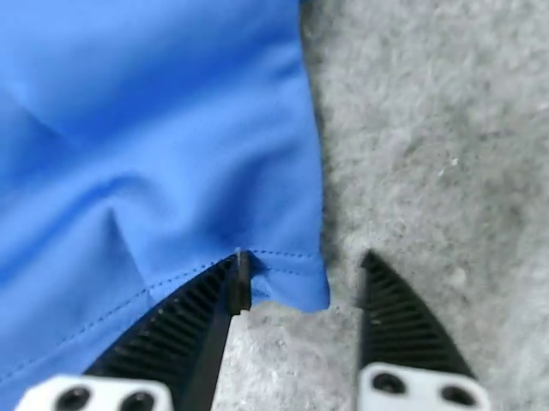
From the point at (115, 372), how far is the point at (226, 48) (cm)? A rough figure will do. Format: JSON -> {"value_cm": 8}
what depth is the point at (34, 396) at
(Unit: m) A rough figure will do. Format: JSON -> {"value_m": 0.07}
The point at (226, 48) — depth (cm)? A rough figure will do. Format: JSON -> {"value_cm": 11}
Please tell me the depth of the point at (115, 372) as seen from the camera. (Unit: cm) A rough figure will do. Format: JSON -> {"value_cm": 8}
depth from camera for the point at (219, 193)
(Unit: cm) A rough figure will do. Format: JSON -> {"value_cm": 12}
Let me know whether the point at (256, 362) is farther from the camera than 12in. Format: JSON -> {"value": false}
